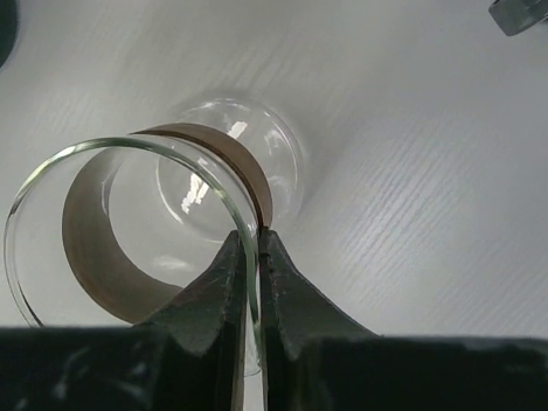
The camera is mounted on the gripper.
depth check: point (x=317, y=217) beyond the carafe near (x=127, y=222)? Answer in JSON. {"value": true}
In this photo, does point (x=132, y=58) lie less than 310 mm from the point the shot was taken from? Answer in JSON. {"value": true}
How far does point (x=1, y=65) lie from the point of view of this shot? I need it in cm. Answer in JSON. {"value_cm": 25.6}
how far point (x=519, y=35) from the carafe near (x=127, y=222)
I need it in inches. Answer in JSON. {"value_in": 8.0}
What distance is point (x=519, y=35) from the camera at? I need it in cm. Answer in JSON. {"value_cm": 21.9}
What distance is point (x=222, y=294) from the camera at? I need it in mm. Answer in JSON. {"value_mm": 92}
